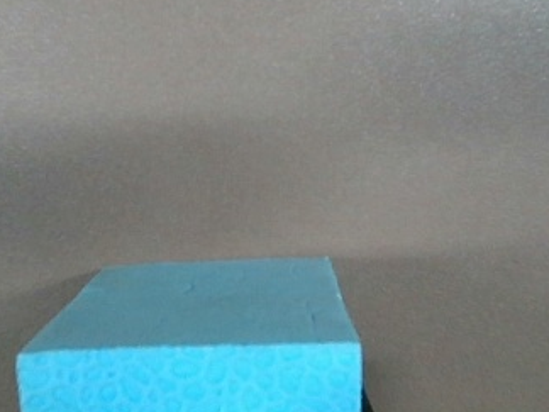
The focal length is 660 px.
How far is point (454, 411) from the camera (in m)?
0.173
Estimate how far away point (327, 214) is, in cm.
16.6
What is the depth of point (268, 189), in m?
0.165
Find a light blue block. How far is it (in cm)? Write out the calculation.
Location: (192, 389)
Endpoints: (21, 406), (360, 406)
Apparent size = 360 - 21 = 339 px
Physical size: about 5.8 cm
Distance from the camera = focal length * physical size / apparent size = 660 * 5.8 / 339 = 11.3 cm
